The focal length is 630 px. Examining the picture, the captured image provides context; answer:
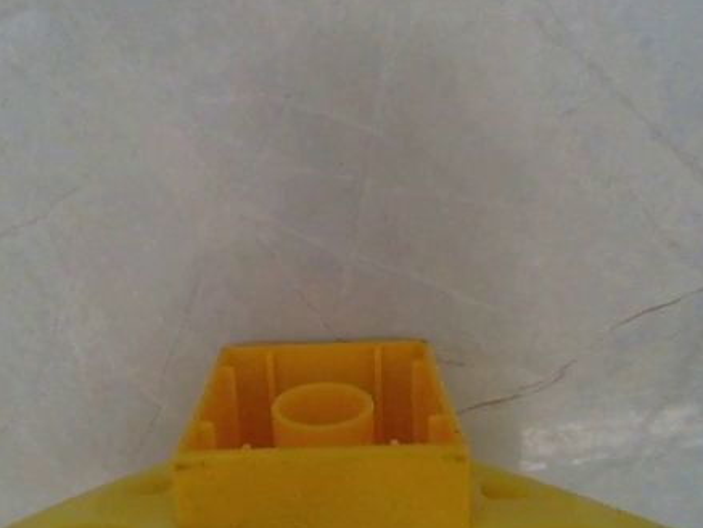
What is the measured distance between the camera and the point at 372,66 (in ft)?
0.293

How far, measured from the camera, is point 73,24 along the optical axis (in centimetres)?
8.7

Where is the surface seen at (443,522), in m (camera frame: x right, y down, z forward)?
(0.010, 0.028, 0.069)

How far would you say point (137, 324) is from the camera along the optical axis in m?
0.098

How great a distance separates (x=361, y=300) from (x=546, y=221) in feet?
0.098

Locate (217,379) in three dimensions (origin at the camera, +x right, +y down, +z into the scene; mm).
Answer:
(-18, 15, 84)

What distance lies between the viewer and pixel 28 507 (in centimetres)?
10.6

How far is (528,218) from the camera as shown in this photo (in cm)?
9.5

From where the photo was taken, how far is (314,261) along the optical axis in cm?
9.6

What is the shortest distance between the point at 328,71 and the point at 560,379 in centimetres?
5.9

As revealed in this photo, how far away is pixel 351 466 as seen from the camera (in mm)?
65

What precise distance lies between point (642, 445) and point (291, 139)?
74mm

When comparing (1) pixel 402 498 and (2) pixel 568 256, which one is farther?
(2) pixel 568 256

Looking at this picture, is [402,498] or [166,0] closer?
[402,498]

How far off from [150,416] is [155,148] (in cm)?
4.3

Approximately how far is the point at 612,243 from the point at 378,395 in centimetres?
4.2

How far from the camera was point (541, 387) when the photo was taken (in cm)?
10.1

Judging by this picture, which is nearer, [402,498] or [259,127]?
[402,498]

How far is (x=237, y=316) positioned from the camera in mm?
98

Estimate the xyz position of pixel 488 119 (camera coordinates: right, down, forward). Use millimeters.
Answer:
(20, -21, 91)

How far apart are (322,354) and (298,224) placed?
2.0cm
